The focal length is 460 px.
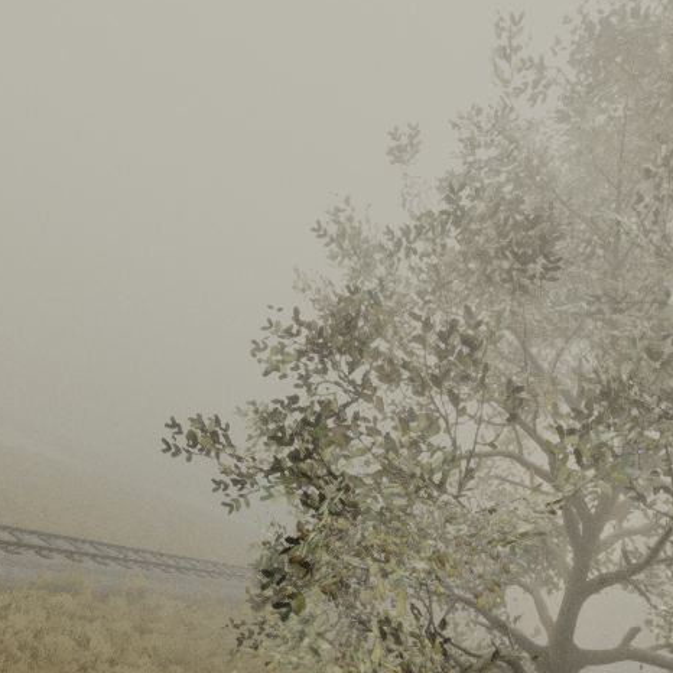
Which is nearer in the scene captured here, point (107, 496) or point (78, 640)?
point (78, 640)

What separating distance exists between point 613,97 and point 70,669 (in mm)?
14475

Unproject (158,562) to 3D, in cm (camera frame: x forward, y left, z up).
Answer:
(1827, 718, -925)

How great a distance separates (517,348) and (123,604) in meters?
13.5

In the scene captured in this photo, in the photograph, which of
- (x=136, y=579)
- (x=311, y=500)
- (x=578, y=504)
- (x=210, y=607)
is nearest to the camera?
(x=311, y=500)

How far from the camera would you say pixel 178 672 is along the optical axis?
10.9 metres

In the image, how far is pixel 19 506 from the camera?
21051 mm

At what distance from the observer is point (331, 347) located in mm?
6327

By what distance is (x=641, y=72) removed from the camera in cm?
788

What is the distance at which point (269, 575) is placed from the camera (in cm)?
504

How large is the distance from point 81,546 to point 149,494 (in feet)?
108

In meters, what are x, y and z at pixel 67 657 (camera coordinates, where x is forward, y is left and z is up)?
(9.26, 5.58, -6.72)

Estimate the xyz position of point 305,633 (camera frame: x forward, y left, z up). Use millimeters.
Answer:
(8238, 573, -5648)

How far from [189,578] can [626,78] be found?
21.2m

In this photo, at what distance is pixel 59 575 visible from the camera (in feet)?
42.3

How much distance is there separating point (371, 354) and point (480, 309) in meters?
1.61

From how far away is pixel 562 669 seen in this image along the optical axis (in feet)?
25.9

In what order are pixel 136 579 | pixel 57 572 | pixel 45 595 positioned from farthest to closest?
pixel 136 579 > pixel 57 572 > pixel 45 595

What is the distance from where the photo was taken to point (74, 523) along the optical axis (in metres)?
20.9

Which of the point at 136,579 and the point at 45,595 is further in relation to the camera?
the point at 136,579

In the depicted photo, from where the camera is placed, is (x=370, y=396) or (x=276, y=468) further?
(x=370, y=396)
